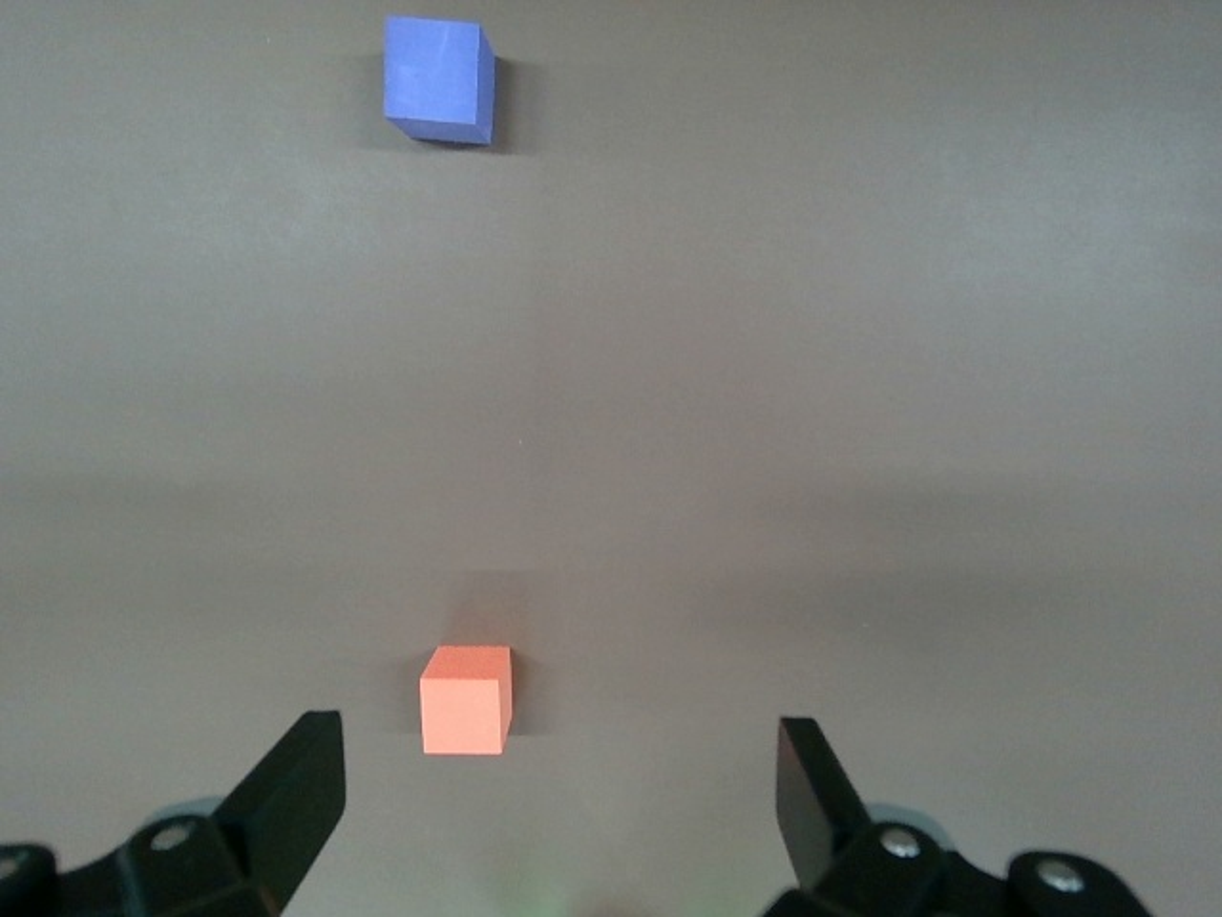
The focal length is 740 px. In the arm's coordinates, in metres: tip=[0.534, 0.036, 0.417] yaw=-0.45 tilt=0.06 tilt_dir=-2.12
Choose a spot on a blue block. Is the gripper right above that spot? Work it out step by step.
Blue block: at (440, 62)
Going straight down, the gripper lands at: (599, 443)
Offset right in the image ≈ -0.097 m
Offset up in the image ≈ 0.255 m
Image right, in the arm's axes = (cos(yaw), sin(yaw)) = (cos(-0.45), sin(-0.45)) = (0.900, -0.435)
Image up, in the arm's axes = (-sin(yaw), cos(yaw)) = (0.435, 0.900)
Move = offset right × image right + offset up × image up = -0.097 × (0.900, -0.435) + 0.255 × (0.435, 0.900) = (0.024, 0.272) m
Goal = tip + move = (0.534, 0.036) + (0.024, 0.272) = (0.558, 0.308) m
Length of the move = √(0.024² + 0.272²) = 0.273 m
Lined up (within 0.02 m)? 0.273 ≥ 0.02, so no
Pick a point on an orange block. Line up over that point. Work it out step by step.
Orange block: at (468, 679)
Going straight down, the gripper lands at: (599, 443)
Offset right in the image ≈ -0.100 m
Offset up in the image ≈ -0.172 m
Image right, in the arm's axes = (cos(yaw), sin(yaw)) = (cos(-0.45), sin(-0.45)) = (0.900, -0.435)
Image up, in the arm's axes = (-sin(yaw), cos(yaw)) = (0.435, 0.900)
Move = offset right × image right + offset up × image up = -0.100 × (0.900, -0.435) + (-0.172) × (0.435, 0.900) = (-0.165, -0.111) m
Goal = tip + move = (0.534, 0.036) + (-0.165, -0.111) = (0.369, -0.075) m
Length of the move = √((-0.165)² + (-0.111)²) = 0.199 m
Lined up before moving (within 0.02 m)? 0.199 ≥ 0.02, so no
